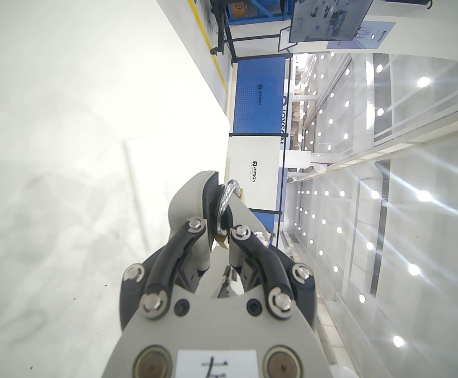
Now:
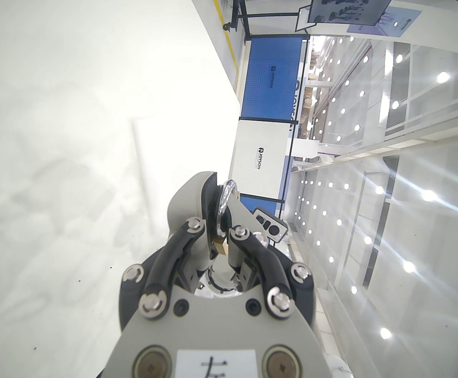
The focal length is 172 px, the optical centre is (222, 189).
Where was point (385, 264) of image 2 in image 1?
[390, 269]
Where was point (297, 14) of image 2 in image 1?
[278, 35]
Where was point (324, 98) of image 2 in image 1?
[312, 110]
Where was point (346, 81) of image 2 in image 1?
[331, 93]
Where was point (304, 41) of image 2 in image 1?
[287, 60]
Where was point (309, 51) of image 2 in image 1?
[293, 68]
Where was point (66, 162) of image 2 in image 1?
[61, 180]
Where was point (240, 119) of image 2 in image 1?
[231, 135]
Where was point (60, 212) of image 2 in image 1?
[55, 228]
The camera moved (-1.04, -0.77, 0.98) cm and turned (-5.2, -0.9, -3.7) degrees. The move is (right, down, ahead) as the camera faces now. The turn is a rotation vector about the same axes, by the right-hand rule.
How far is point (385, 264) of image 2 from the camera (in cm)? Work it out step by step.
Match in image 1: (390, 269)
Lens distortion: too large to triangulate
Estimated depth ~ 336.4 cm
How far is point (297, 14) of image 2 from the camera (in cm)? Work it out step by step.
Match in image 1: (278, 35)
Lens distortion: too large to triangulate
Estimated depth ~ 214.0 cm
